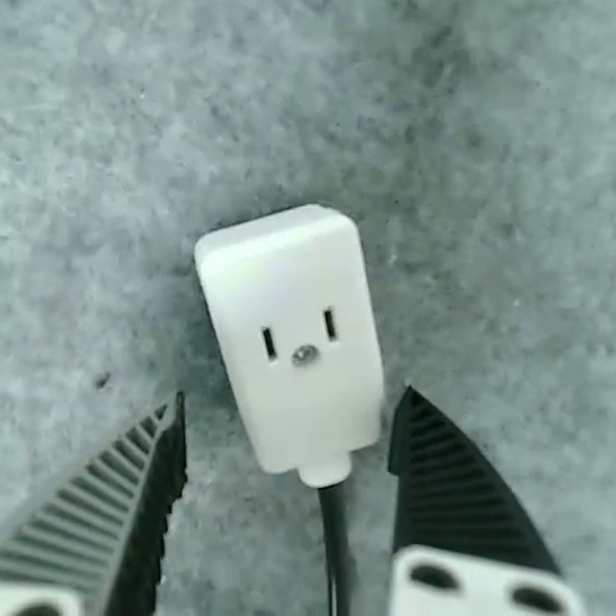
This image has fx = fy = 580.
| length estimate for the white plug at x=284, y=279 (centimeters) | 6 |
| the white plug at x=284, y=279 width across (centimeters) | 3 |
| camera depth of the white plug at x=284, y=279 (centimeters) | 11 |
